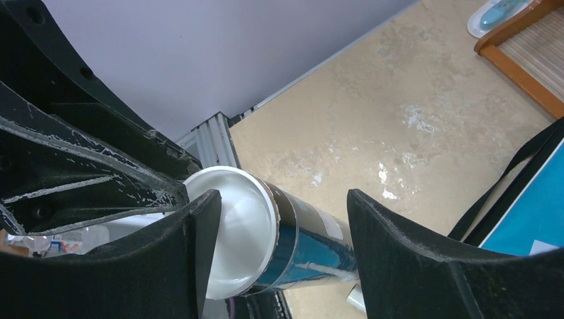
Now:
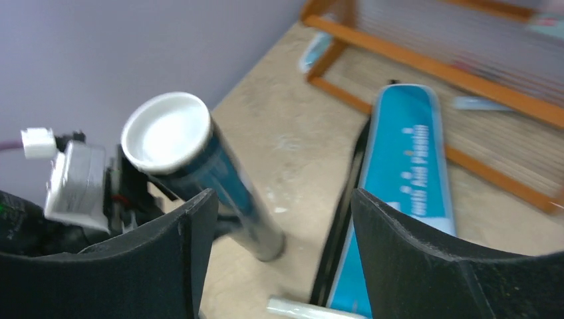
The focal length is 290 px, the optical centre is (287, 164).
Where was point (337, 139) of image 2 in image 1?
[492, 135]
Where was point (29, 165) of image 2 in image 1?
[149, 69]
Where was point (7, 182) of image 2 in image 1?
[129, 80]
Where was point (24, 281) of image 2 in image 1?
on the gripper
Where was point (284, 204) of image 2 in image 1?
[396, 190]
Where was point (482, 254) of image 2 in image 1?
on the gripper
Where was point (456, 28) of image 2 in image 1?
out of view
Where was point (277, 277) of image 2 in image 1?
hidden
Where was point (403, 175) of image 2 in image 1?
out of view
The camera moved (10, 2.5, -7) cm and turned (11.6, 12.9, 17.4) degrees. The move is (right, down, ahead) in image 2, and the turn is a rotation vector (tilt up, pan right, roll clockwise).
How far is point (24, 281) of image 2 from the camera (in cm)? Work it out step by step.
Match in image 1: it moves with the camera, so can't triangulate
Depth ≈ 4.4 cm
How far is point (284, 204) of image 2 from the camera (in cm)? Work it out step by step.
Match in image 1: (396, 190)
Lens distortion: small
Corrected for the turn = (396, 190) rotated by (-11.6, -12.9, -17.4) degrees = (340, 223)
Shift in x = 340 - 284 = 56 px
Pixels from centre = 340 - 287 = 53 px
Depth = (focal length × move right - pixels from centre × move ahead) / shift = (290 × 10 - 53 × (-7)) / 56 = (2900 - (-371)) / 56 = 3271 / 56 = 58.4 cm
